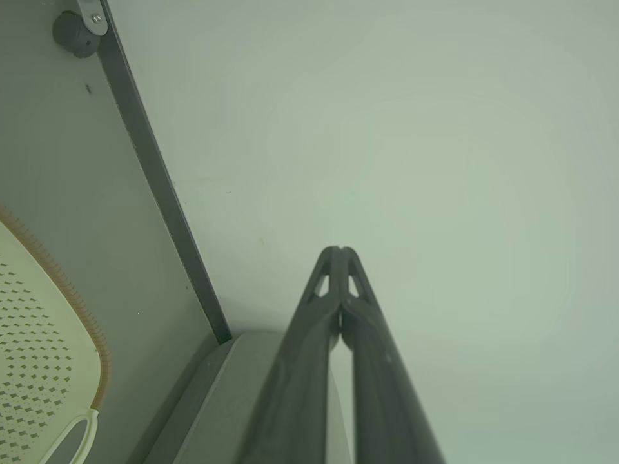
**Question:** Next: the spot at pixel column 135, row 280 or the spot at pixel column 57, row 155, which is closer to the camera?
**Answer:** Checking the spot at pixel column 135, row 280 against the spot at pixel column 57, row 155, the one with less depth is the spot at pixel column 57, row 155.

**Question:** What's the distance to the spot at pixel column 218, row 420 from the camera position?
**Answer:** Seen from the camera, the spot at pixel column 218, row 420 lies at a depth of 0.606 m.

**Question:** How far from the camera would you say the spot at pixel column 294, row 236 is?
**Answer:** From the viewpoint of this photo, the spot at pixel column 294, row 236 is 0.696 m away.

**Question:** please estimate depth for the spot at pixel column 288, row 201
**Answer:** From where the picture was taken, the spot at pixel column 288, row 201 is about 0.661 m away.

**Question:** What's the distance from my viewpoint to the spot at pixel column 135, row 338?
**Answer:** Along the camera's viewing axis, the spot at pixel column 135, row 338 is 0.633 m out.

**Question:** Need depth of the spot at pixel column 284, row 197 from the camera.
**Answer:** Relative to the camera, the spot at pixel column 284, row 197 sits at a depth of 0.659 m.

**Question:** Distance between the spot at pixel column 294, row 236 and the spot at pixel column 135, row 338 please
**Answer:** A straight line from the spot at pixel column 294, row 236 to the spot at pixel column 135, row 338 would be 0.380 m long.

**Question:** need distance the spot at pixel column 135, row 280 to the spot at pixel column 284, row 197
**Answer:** The estimated distance from the spot at pixel column 284, row 197 to the spot at pixel column 135, row 280 is 0.345 m.

